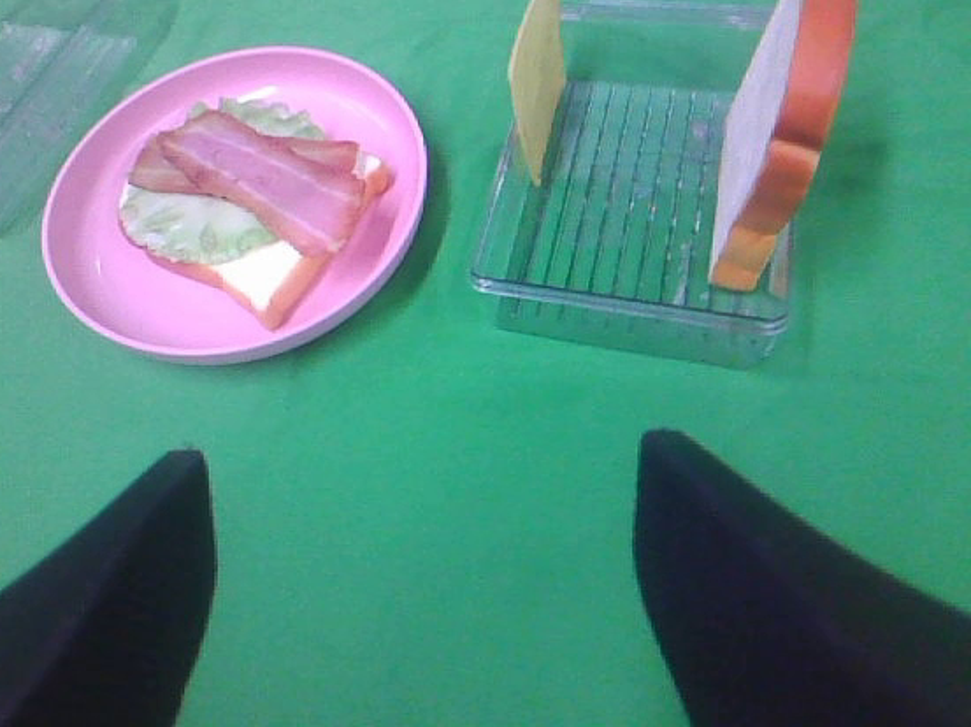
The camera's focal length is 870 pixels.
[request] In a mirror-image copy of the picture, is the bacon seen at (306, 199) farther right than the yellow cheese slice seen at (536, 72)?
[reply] Yes
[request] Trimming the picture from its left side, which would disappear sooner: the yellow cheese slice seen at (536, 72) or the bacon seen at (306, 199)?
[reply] The bacon
